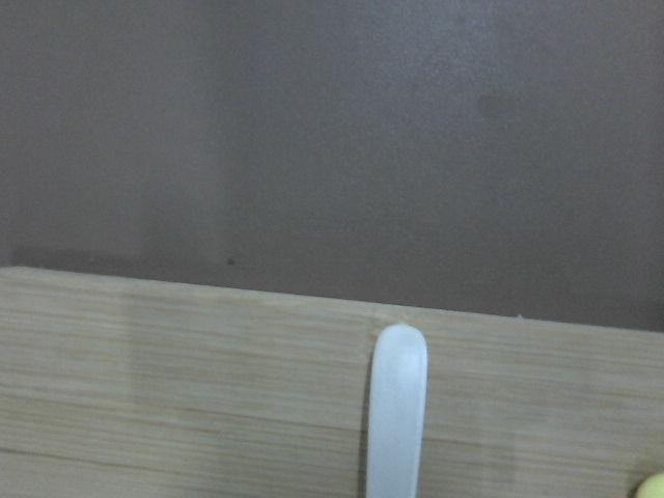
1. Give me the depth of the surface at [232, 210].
Somewhere near 18.2 cm.
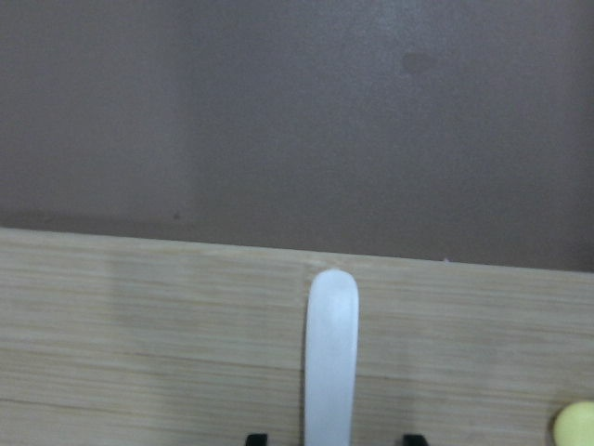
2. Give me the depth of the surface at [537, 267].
Somewhere near 16.6 cm.
